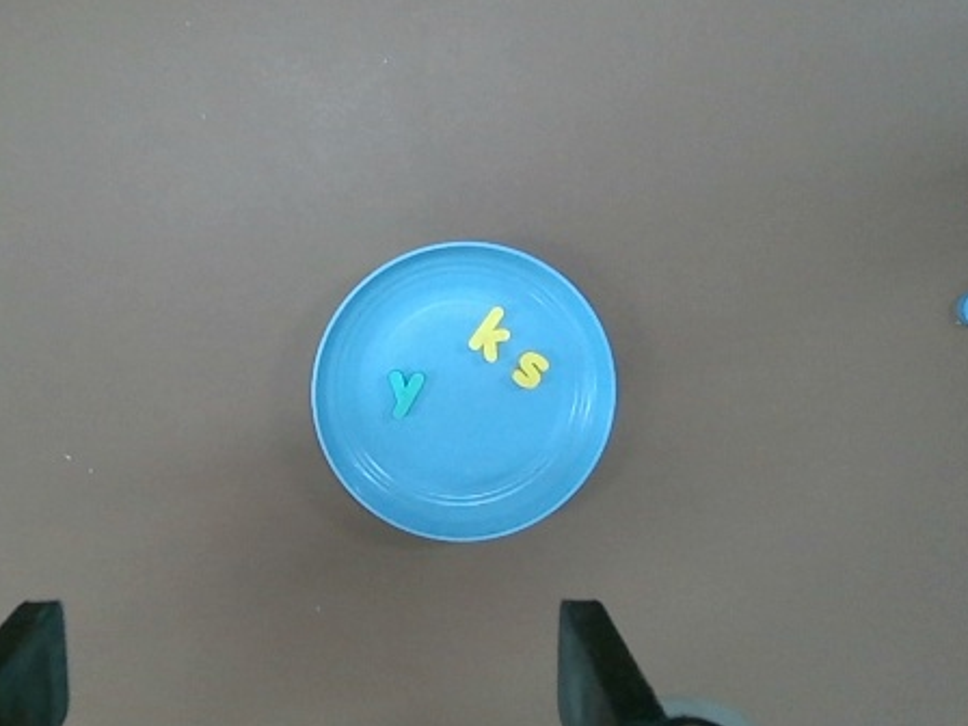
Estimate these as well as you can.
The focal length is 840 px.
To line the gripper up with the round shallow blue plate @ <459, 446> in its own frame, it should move 7.1 centimeters right and 6.8 centimeters down.
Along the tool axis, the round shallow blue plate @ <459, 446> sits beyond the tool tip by 39.4 centimeters.
